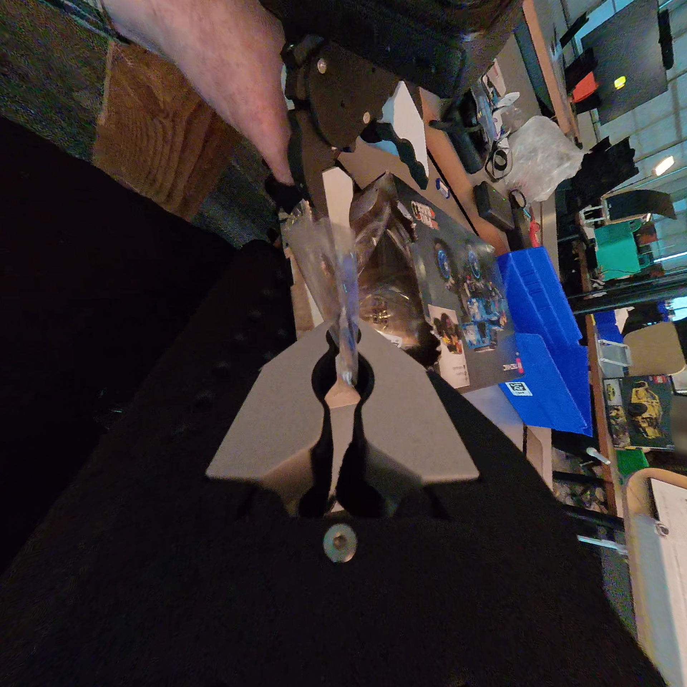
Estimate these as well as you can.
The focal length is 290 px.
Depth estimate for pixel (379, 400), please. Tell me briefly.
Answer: 8.3 centimetres or so.
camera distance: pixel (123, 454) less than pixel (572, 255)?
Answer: Yes
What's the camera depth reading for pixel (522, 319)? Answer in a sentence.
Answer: I'd estimate 62.2 centimetres.
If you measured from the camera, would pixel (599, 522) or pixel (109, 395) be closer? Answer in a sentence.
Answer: The closer one is pixel (109, 395).
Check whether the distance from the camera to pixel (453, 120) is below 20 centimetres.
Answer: No
